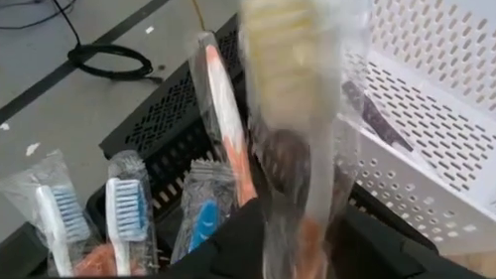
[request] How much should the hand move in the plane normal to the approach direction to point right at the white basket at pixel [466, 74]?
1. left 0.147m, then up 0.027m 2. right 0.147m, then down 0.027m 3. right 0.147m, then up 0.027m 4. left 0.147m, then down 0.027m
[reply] 3.
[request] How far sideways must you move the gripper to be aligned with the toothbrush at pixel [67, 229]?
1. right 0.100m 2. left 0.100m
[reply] 2.
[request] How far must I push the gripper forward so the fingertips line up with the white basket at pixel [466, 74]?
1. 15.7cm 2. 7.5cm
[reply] 1.
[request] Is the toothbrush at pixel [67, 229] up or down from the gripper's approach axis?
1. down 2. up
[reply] 1.
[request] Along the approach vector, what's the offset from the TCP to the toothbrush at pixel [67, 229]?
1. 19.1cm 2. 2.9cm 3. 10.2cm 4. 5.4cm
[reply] 2.
